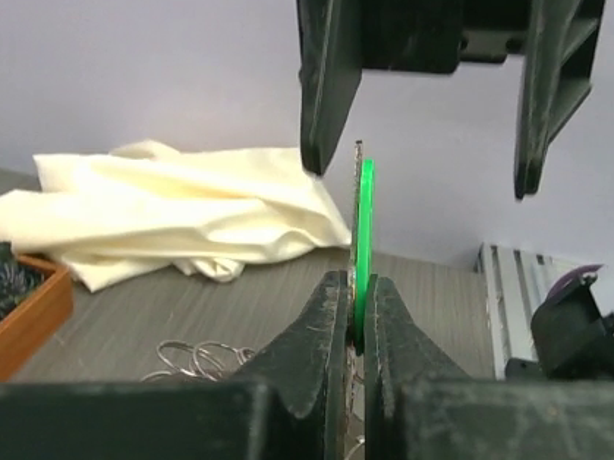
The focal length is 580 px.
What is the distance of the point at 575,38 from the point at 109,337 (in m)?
0.454

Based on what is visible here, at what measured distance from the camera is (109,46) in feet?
2.271

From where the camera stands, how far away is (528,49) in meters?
0.154

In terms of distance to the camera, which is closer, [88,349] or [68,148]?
[88,349]

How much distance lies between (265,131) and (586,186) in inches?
15.47

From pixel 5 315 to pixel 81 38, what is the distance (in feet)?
1.215

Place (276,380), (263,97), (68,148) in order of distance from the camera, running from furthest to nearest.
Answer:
(68,148) > (263,97) > (276,380)

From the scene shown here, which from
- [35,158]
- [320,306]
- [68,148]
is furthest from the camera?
[68,148]

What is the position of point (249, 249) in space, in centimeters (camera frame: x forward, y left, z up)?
(60.3, 5.8, -2.0)

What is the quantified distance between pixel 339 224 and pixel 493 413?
60.5 centimetres

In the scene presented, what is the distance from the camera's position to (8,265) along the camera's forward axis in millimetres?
483

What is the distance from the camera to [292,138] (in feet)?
2.311

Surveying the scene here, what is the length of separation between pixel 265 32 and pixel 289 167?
0.501ft

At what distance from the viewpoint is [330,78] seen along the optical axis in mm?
164

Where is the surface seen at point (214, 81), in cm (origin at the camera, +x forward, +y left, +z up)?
(68.7, 10.7, 17.5)

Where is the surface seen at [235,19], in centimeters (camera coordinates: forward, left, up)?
(64.7, 7.9, 23.5)

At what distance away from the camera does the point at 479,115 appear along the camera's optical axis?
0.642 m

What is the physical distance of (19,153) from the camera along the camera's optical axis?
793mm

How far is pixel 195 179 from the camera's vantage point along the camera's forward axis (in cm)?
61.4

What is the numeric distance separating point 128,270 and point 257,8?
1.025 ft

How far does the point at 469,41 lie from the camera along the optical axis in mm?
207

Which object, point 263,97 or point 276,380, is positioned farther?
point 263,97

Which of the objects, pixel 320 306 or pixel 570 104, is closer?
pixel 320 306
